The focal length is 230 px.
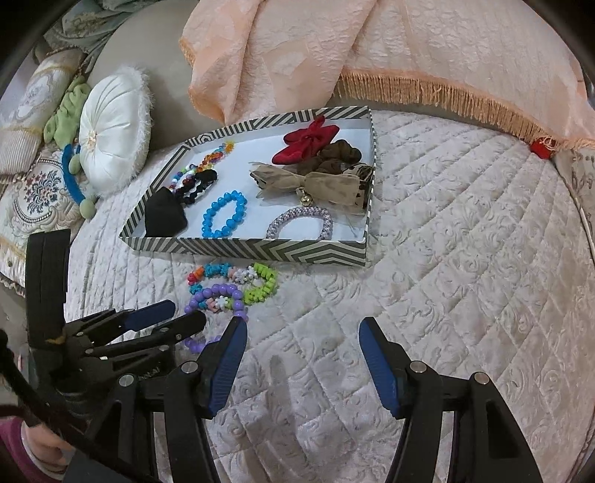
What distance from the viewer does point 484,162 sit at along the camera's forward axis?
0.637 feet

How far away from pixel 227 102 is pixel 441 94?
1.266 ft

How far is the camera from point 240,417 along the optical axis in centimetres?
13.6

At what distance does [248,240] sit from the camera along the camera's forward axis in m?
0.171

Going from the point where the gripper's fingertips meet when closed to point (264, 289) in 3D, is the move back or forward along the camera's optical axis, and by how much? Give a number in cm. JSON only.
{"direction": "forward", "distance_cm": 5.2}

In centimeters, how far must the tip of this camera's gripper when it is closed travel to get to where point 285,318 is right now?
4.4

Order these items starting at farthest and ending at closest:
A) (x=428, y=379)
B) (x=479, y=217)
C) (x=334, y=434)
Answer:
1. (x=479, y=217)
2. (x=334, y=434)
3. (x=428, y=379)

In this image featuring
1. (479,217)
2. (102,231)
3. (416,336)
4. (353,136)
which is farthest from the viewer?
(102,231)

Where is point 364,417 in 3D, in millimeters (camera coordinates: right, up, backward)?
(42, -99, -119)

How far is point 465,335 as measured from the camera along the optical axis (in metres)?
0.125

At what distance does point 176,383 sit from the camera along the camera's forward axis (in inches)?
2.53

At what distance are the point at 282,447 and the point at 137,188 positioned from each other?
0.556 m

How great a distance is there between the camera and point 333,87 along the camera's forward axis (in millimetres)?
274

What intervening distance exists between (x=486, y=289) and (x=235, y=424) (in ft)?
0.708

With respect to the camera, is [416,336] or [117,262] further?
[117,262]

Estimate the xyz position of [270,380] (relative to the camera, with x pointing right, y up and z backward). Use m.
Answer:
(-0.020, -0.083, -0.149)

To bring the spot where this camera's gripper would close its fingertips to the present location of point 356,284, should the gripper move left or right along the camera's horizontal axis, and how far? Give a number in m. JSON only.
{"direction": "right", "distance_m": 0.042}

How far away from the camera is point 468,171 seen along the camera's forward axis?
19.4 centimetres

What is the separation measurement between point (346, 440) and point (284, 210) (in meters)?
0.207

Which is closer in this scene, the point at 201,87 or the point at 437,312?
the point at 437,312

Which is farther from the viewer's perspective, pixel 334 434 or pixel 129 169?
pixel 129 169

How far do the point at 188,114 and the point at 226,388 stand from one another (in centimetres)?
61.8

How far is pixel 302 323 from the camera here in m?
0.166

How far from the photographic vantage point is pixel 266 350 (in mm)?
162

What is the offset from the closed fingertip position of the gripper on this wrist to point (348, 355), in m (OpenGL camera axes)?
(0.032, -0.026, -0.016)

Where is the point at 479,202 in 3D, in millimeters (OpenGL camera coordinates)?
(181, 61, -172)

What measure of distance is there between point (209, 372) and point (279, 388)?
8.7 centimetres
